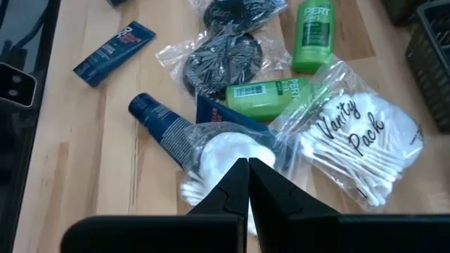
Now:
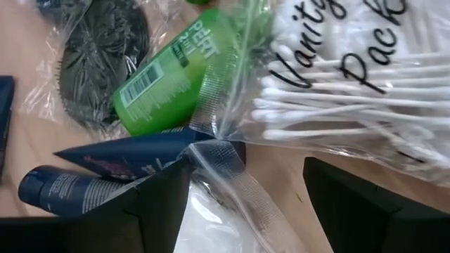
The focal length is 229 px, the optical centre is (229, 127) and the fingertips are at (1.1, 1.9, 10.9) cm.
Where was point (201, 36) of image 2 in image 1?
[294, 86]
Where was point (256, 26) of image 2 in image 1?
[320, 100]
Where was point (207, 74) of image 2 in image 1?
[289, 105]
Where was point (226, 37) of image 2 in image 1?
[306, 94]
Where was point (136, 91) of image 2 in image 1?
[245, 92]
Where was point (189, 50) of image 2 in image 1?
[285, 89]
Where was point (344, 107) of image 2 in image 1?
[342, 155]
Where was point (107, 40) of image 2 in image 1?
[237, 58]
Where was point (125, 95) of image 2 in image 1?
[237, 91]
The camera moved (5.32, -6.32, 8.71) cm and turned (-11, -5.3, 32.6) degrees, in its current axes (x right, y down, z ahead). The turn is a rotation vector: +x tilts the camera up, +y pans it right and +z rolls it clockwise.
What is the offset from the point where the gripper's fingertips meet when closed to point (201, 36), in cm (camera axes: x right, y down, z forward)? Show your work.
In image 1: (294, 86)
Lens distortion: small
With the camera's turn undone = (294, 86) rotated by (11, 5.3, -32.6) degrees = (273, 1)
Parallax in x = 273 − 201 = 72 px
Pixels from centre = 273 − 229 = 44 px
Depth = (focal length × move right − pixels from centre × move ahead) ÷ parallax = (229 × 5.32 − 44 × 8.71) ÷ 72 = (1218.28 − 383.24) ÷ 72 = 835.04 ÷ 72 = 11.6 cm
Right of the camera = (x − centre x) × depth ÷ focal length = (201 − 229) × 11.6 ÷ 229 = -1.4 cm
Down from the camera = (y − centre y) × depth ÷ focal length = (36 − 127) × 11.6 ÷ 229 = -4.6 cm
From the fingertips = (right, down, depth) − fingertips = (-1.4, -4.6, 11.6) − (1.1, 1.9, 10.9) = (-2.5, -6.5, 0.7) cm
Is that point where the fingertips would close? no
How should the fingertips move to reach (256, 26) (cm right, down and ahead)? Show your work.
In image 1: (320, 100)
Lens distortion: small
With the camera's turn undone = (320, 100) rotated by (11, 5.3, -32.6) degrees = (306, -3)
Parallax in x = 306 − 256 = 50 px
Pixels from centre = 306 − 229 = 77 px
Depth = (focal length × move right − pixels from centre × move ahead) ÷ parallax = (229 × 5.32 − 77 × 8.71) ÷ 50 = (1218.28 − 670.67) ÷ 50 = 547.61 ÷ 50 = 11.0 cm
Right of the camera = (x − centre x) × depth ÷ focal length = (256 − 229) × 11.0 ÷ 229 = 1.3 cm
Down from the camera = (y − centre y) × depth ÷ focal length = (26 − 127) × 11.0 ÷ 229 = -4.9 cm
From the fingertips = (right, down, depth) − fingertips = (1.3, -4.9, 11.0) − (1.1, 1.9, 10.9) = (0.2, -6.8, 0.1) cm
Is that point where the fingertips would close? no
